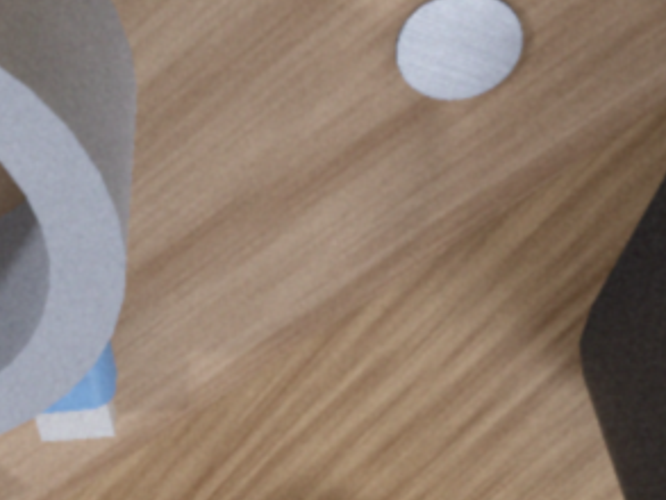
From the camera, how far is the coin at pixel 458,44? Approximately 9 inches.
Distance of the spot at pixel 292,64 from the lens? Approximately 9 inches.
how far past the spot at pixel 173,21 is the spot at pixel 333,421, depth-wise Approximately 3 inches.
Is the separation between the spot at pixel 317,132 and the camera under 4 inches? No.
